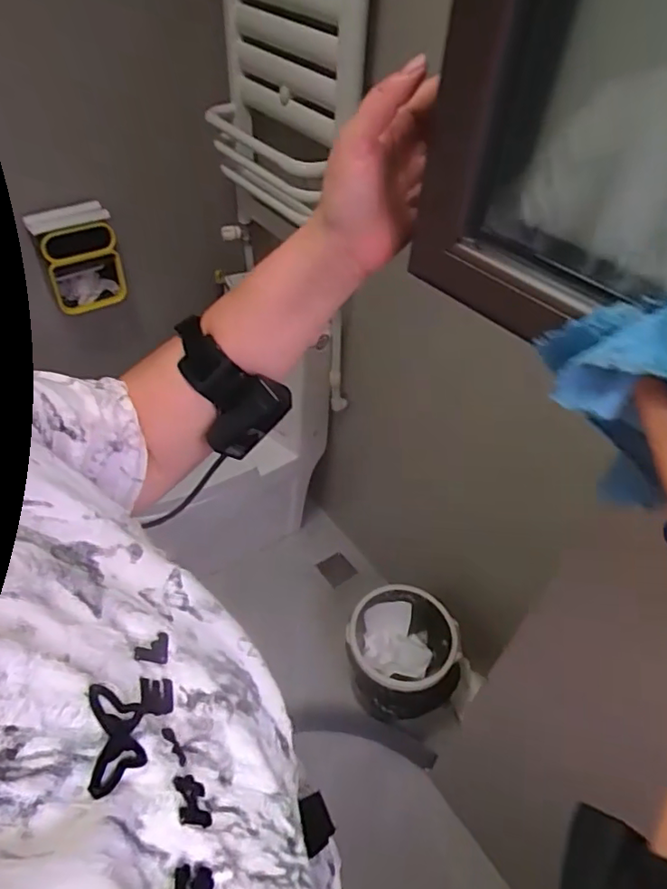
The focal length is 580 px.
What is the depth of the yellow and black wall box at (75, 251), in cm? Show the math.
Edges: (62, 206), (93, 311)
True span ≈ 26.7 cm
Span in the image = √((93 − 62)² + (311 − 206)²) = 109 px
Distance = focal length × true span ÷ span in the image = 580 × 26.7 ÷ 109 = 142.1 cm
